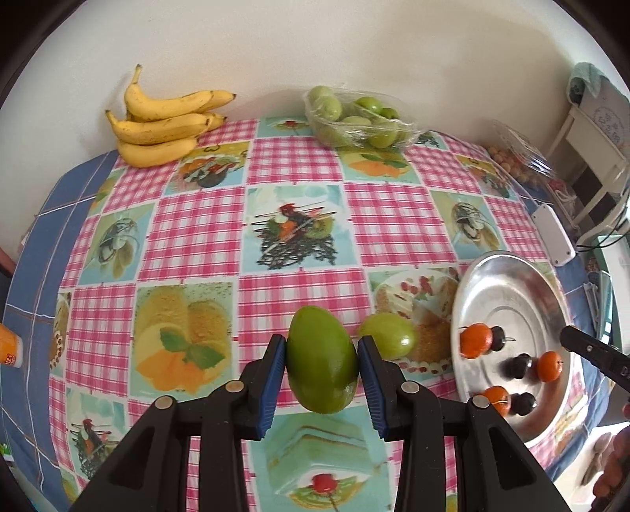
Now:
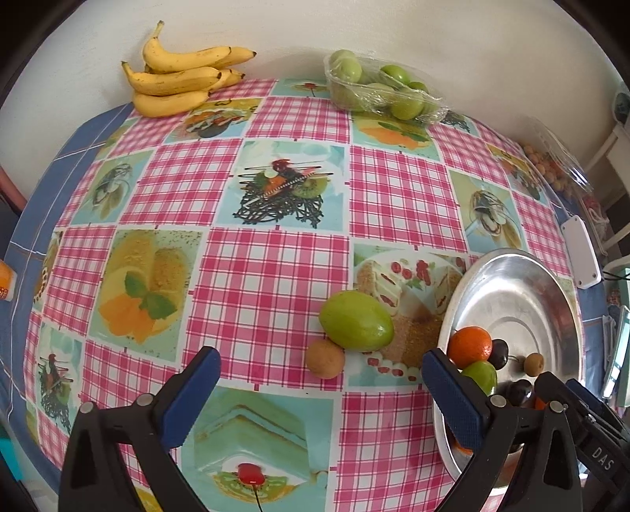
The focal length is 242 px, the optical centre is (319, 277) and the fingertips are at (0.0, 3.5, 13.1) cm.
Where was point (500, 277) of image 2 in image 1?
[487, 276]
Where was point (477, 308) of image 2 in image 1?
[473, 305]
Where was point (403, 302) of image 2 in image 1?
[416, 313]
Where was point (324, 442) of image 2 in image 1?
[379, 438]
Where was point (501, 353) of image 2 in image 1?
[499, 337]
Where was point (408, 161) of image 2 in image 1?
[395, 189]
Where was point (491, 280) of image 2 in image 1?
[480, 280]
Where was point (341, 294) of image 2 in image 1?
[368, 316]
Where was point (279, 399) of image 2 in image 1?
[337, 413]
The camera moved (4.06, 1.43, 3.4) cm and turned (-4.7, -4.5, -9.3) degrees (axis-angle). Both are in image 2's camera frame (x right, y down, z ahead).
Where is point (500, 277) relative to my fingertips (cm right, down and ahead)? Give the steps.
Same point in image 1: (487, 276)
Lens distortion: noticeable, but triangulation still works here
With the camera's turn undone = (487, 276) rotated by (4.7, 4.5, 9.3) degrees = (516, 286)
Disparity in x = 516 - 500 = 16 px
Pixels from centre = 516 - 319 = 197 px
Depth = (focal length * move right - pixels from centre * move ahead) / disparity = (242 * 4.06 - 197 * 3.4) / 16 = (982.52 - 669.8) / 16 = 312.72 / 16 = 19.5 cm
Right of the camera ~ 18.3 cm
Down from the camera ~ 0.0 cm
Offset = (right, down, depth) - fingertips = (18.3, 0.0, 19.5) - (0.0, 3.5, 13.1) = (18.3, -3.5, 6.4) cm
Between the fingers? no
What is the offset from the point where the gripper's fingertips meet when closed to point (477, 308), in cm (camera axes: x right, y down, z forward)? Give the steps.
Same point in image 1: (473, 305)
Lens distortion: too large to triangulate
Estimated depth ~ 19.1 cm
Right of the camera ~ 14.8 cm
Down from the camera ~ 2.9 cm
Offset = (right, down, depth) - fingertips = (14.8, 2.9, 19.1) - (0.0, 3.5, 13.1) = (14.8, -0.6, 6.0) cm
Between the fingers? no
